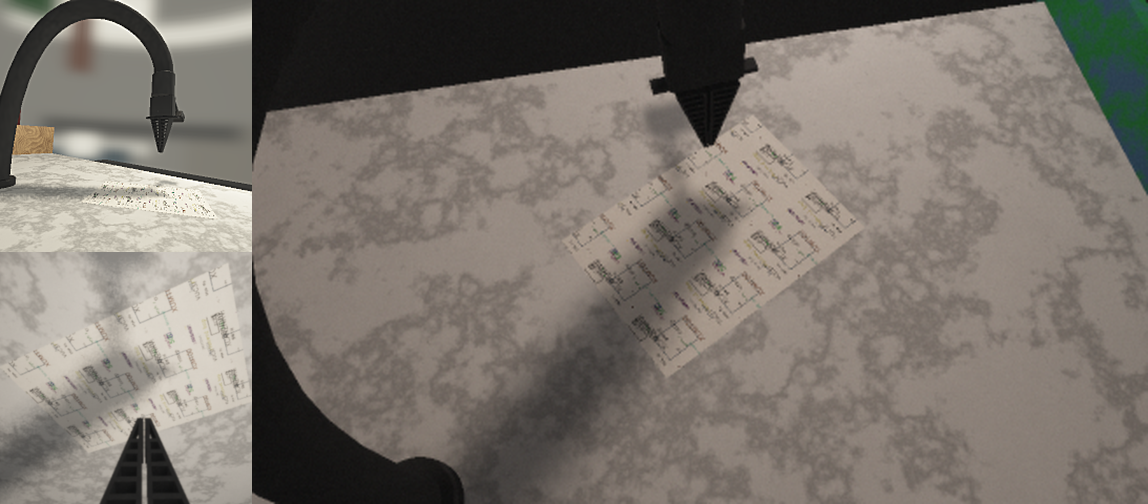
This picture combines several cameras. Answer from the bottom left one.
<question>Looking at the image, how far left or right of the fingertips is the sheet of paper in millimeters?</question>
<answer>left 1 mm</answer>
